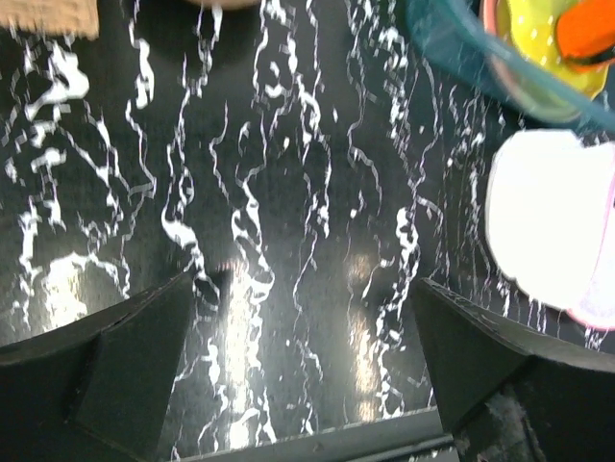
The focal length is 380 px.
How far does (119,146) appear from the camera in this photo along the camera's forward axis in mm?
285

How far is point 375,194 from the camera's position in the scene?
0.369 m

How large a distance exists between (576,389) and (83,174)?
0.307 metres

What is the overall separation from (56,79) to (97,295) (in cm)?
16.1

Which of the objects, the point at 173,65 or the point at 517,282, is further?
the point at 517,282

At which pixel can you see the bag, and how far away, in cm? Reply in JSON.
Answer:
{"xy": [543, 221], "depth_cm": 36.9}

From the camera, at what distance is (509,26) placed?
41.8 centimetres

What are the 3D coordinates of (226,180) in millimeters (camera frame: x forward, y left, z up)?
(314, 69, 45)

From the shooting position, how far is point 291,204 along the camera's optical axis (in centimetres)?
33.5

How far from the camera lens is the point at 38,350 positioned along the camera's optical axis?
7.3 centimetres

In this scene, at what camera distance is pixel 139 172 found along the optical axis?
28.9 cm

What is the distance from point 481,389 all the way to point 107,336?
0.304 feet

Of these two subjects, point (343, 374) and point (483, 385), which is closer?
point (483, 385)

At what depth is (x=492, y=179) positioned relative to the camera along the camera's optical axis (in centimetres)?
37.5

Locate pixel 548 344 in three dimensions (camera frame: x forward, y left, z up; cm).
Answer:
(8.1, -5.2, -2.4)

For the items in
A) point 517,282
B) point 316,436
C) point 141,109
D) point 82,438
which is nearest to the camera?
point 82,438

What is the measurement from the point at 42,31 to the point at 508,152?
0.422 metres

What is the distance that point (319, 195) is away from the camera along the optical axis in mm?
346
